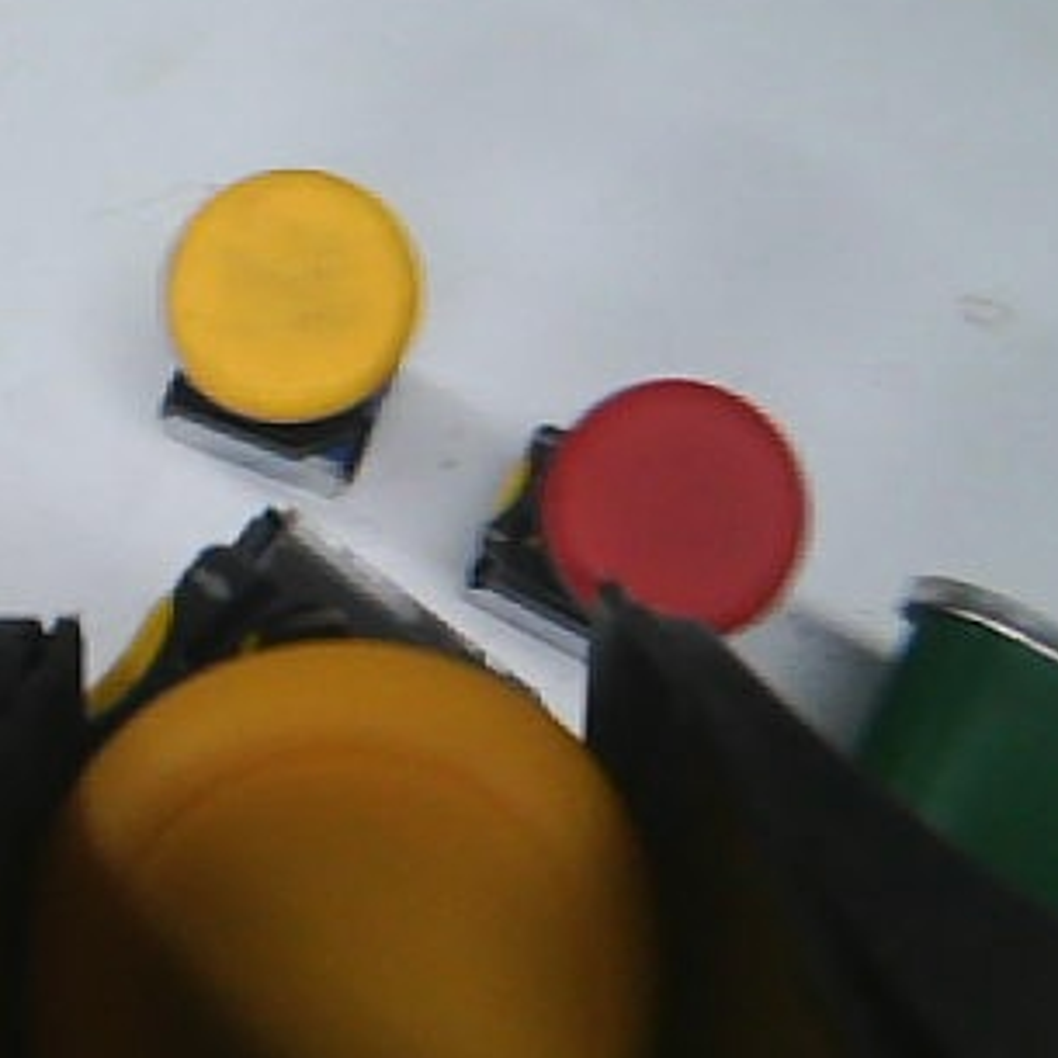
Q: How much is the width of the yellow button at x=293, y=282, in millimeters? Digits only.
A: 36
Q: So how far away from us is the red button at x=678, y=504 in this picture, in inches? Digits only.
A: 9.6
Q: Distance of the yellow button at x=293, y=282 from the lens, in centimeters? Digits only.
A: 24.8
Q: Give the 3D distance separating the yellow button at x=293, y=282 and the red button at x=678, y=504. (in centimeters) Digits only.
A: 6.4
